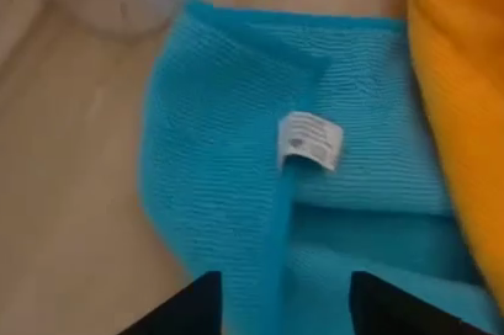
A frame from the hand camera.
How far do the arm's fingertips sit from the small blue towel near (265, 193)? Use inches. Reply in plain English.

From the fingertips, the distance to the small blue towel near (265, 193) comes to 1.6 inches.

